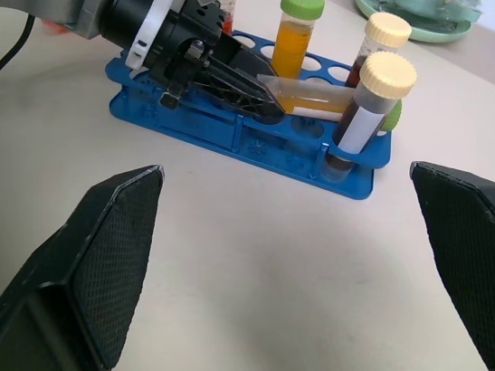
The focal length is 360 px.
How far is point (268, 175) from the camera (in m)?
0.304
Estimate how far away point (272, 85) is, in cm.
28.0
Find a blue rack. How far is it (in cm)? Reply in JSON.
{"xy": [197, 124], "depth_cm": 29.3}
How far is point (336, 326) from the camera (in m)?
0.228
